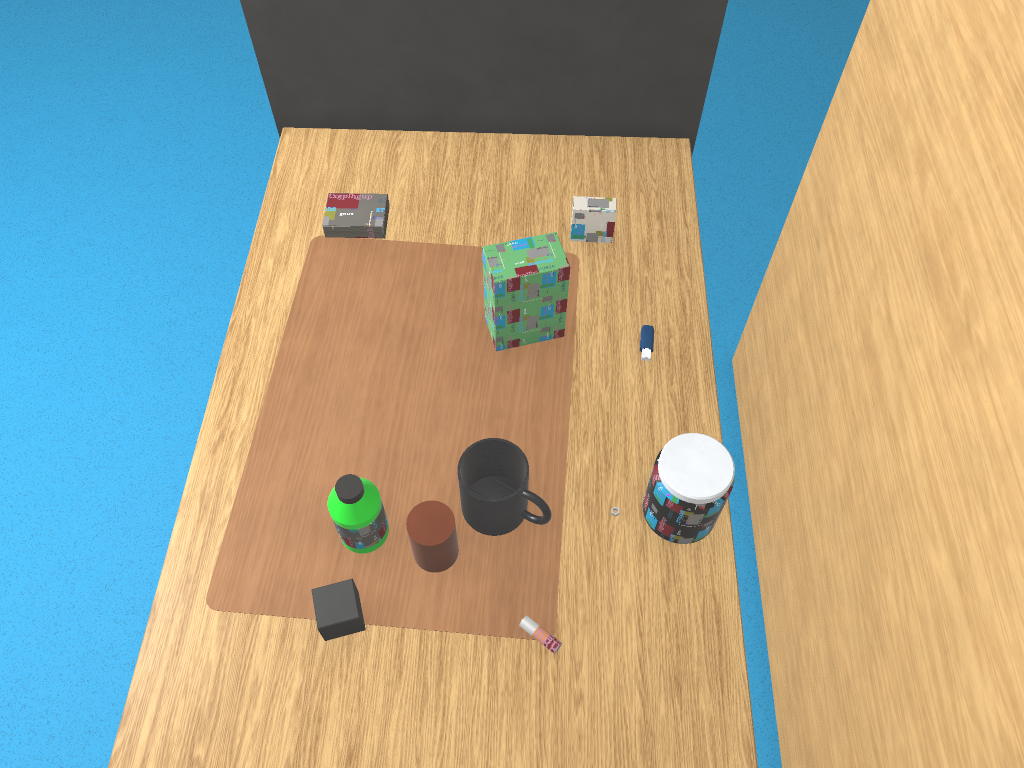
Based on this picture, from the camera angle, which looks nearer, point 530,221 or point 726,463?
point 726,463

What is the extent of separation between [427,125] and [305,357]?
47.8 centimetres

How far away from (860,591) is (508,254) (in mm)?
668

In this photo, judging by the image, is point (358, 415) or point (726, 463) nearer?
point (726, 463)

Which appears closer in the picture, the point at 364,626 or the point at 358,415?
the point at 364,626

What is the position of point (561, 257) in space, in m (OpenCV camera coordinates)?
(0.062, -0.158, 1.067)

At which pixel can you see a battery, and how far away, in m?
[540,634], 0.944 m

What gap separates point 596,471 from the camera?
107.1 cm

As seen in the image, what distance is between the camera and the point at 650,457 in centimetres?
108.2

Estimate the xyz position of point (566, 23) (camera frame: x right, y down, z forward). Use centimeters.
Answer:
(7.9, -52.3, 123.6)

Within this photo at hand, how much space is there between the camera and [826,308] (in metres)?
1.35

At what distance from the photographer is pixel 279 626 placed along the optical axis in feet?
3.16

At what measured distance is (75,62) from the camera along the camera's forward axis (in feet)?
8.36

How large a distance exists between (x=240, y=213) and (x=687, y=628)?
1702mm

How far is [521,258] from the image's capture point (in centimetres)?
106.6

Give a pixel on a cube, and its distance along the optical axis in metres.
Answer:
(338,609), 0.927 metres

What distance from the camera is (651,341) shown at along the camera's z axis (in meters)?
1.17

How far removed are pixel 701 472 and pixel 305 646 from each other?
0.48m

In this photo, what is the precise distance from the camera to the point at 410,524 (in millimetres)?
943
